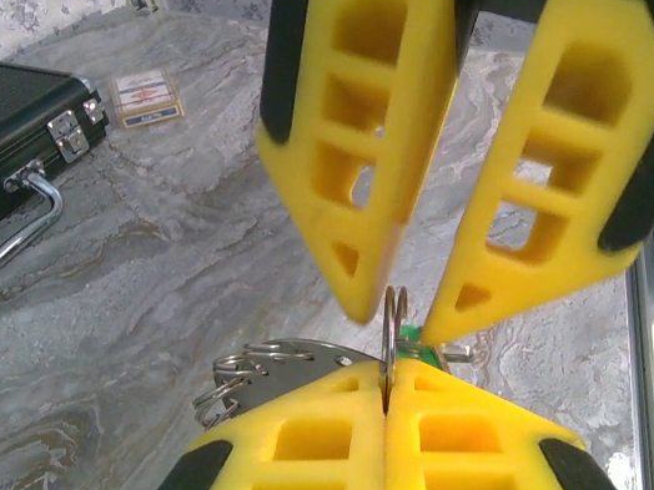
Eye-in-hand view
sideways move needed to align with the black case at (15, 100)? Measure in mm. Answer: Left by 301 millimeters.
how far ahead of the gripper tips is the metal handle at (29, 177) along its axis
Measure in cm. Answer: 27.9 centimeters.
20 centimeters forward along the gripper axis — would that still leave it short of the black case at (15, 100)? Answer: Yes.
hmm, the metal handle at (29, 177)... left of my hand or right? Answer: Left.
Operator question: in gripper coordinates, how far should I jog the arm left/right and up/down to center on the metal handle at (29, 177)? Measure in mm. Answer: Left by 275 millimeters, down by 71 millimeters.
